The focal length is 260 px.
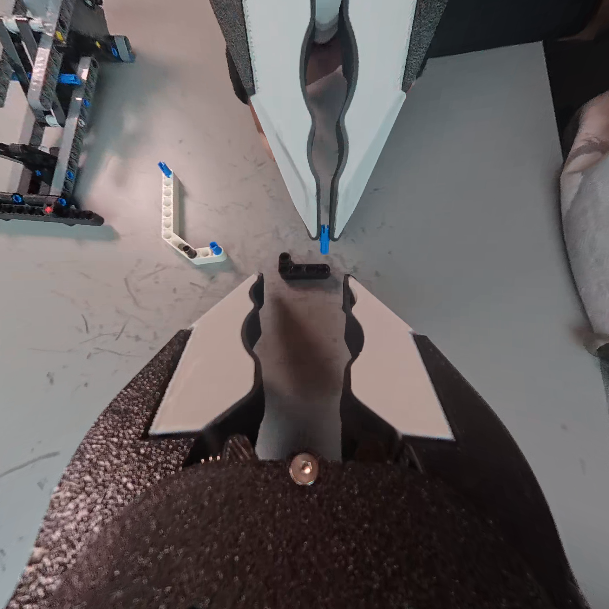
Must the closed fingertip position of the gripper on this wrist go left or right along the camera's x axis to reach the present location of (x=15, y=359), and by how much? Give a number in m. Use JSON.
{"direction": "left", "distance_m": 0.177}

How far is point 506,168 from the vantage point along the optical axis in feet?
0.572

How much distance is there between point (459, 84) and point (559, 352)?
0.202 m

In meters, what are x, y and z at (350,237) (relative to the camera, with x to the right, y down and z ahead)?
(0.030, -0.044, 0.168)

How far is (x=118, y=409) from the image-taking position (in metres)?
0.067

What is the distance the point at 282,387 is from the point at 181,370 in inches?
3.07

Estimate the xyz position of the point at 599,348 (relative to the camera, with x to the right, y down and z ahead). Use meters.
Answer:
(0.151, 0.023, 0.131)

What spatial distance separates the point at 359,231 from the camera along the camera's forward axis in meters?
0.169

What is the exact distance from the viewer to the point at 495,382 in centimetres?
14.2

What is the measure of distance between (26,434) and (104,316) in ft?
0.250

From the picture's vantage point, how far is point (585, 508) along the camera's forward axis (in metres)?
0.125

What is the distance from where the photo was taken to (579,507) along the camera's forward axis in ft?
0.412

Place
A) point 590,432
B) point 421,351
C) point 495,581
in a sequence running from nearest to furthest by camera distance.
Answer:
1. point 495,581
2. point 421,351
3. point 590,432

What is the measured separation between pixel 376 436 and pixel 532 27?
313 mm

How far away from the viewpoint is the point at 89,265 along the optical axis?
0.170 meters

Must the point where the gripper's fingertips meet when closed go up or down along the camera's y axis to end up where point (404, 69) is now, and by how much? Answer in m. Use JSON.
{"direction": "up", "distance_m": 0.076}

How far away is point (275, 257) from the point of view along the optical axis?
0.167 m

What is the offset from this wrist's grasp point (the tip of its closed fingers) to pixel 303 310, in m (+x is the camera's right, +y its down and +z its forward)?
(-0.001, 0.018, 0.005)

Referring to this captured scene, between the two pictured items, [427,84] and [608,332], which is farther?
[427,84]

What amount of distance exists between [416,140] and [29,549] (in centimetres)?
33.4

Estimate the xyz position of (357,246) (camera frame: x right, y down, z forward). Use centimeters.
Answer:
(3.5, -3.8, 16.6)

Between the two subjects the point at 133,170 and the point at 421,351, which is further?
the point at 133,170

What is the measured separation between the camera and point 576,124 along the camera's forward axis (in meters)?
0.186

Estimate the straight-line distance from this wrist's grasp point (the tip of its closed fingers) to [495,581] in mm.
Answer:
130

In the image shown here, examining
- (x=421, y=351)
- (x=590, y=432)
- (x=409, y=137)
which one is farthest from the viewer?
(x=409, y=137)

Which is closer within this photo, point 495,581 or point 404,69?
point 495,581

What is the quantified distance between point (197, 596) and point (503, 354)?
0.169m
